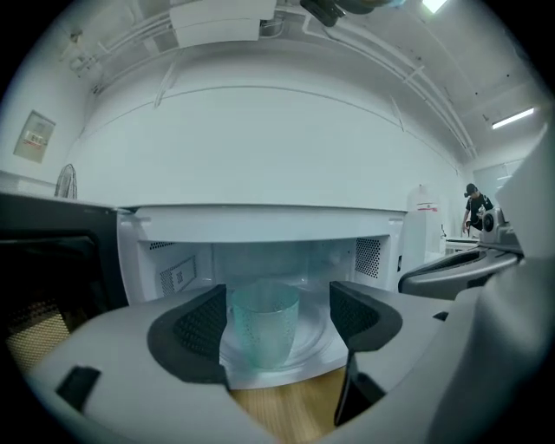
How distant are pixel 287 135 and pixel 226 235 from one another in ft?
0.328

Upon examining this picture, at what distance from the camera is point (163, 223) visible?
8.6 centimetres

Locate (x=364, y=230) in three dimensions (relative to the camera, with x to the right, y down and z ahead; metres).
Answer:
(0.092, 0.009, 0.126)

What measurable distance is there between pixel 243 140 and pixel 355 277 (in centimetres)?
24.4

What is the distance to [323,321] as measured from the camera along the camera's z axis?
20.1cm

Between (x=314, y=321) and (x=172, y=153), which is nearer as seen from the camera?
(x=172, y=153)

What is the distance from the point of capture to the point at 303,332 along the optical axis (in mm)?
181

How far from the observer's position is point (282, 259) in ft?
1.228

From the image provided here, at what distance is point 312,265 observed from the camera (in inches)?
13.64

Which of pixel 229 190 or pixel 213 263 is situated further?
pixel 213 263

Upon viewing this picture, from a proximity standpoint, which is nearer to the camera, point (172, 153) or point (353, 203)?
point (172, 153)

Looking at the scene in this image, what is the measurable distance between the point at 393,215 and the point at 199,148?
8.81 inches

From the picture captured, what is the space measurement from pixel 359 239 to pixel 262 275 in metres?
0.279

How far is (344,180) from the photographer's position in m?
0.116

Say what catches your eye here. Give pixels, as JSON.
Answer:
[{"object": "cup", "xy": [264, 324]}]

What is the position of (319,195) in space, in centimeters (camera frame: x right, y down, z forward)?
(3.6, -2.3, 11.0)

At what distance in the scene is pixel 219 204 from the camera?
9.4 cm

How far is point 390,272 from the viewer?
0.451ft
